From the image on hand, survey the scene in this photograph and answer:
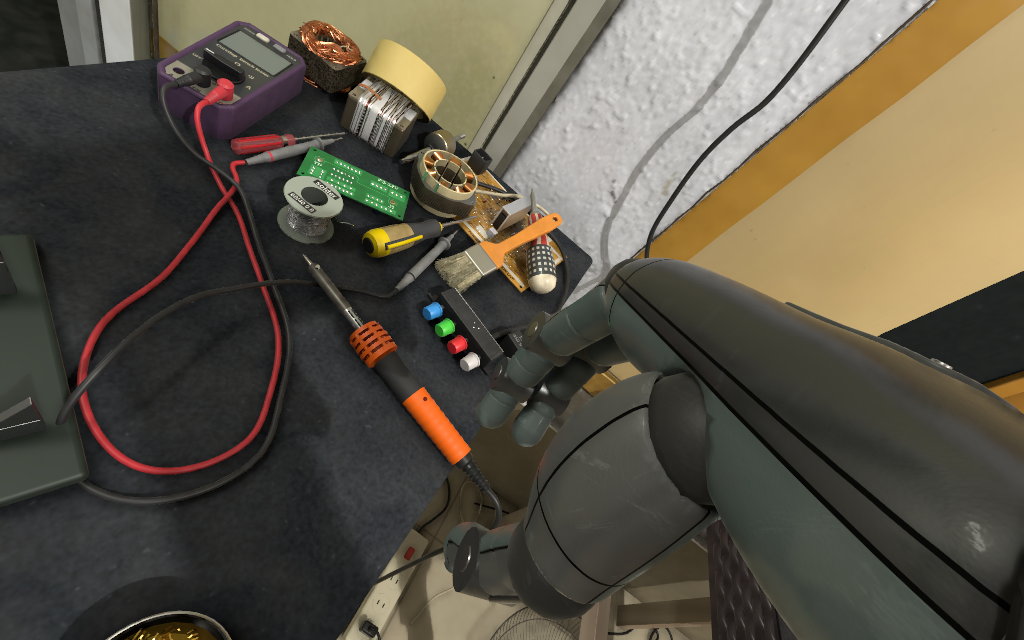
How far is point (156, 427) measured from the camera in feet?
0.775

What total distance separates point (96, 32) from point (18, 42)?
68.5 centimetres

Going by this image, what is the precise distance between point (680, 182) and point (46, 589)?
0.562 metres

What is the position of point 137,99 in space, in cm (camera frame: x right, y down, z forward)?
(-29.1, -17.1, 33.5)

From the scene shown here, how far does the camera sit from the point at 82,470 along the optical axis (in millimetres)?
204

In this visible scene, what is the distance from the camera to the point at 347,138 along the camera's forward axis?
0.441 m

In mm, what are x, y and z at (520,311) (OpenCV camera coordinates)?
(9, -9, 443)

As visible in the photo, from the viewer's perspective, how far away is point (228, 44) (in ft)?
1.239

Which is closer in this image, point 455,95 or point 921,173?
point 921,173

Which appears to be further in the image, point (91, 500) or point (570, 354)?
point (91, 500)

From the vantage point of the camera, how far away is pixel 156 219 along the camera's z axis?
29.5cm

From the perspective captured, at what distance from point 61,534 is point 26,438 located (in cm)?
4.7

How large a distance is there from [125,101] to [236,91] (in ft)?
0.249

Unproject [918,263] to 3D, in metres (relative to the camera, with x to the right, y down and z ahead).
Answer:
(0.453, -0.063, 0.481)

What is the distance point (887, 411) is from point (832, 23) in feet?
1.514

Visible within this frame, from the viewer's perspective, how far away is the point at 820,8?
0.394m

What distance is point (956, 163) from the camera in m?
0.420

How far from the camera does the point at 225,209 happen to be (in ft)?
1.071

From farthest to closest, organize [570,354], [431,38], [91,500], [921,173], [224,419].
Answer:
[431,38] → [921,173] → [224,419] → [91,500] → [570,354]

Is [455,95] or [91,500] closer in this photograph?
[91,500]

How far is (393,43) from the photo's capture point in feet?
1.421

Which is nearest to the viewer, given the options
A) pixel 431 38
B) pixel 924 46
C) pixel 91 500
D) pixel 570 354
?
pixel 570 354

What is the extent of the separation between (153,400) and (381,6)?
1.739ft
